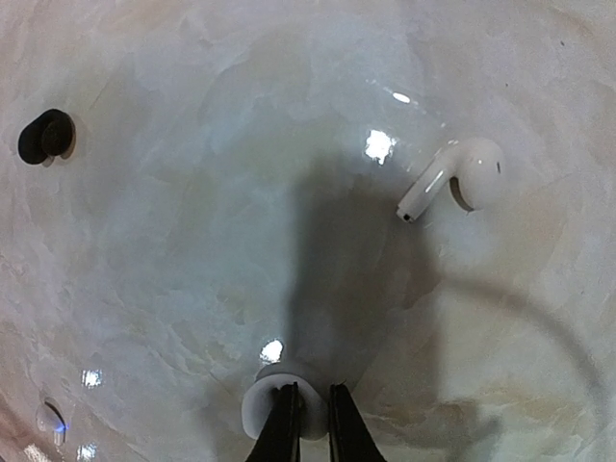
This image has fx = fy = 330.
Query: The spot at (64, 306) to the spot at (354, 255), how far? [millimetres] Just the number.
Result: 125
Query: In three-dimensional space, how far apart are the spot at (46, 391) and the spot at (292, 115)? [millimetres] Just the number.
Result: 191
Query: Find which of the spot at (161, 93) and the spot at (46, 391) lies farther from the camera.
Result: spot at (46, 391)
Query: what is distance of the spot at (430, 372) to the camera
[millimetres] Just the number.
Result: 90
Query: Could you work out the distance between the spot at (430, 372) and the spot at (161, 93)? [millimetres] Just the number.
Result: 124
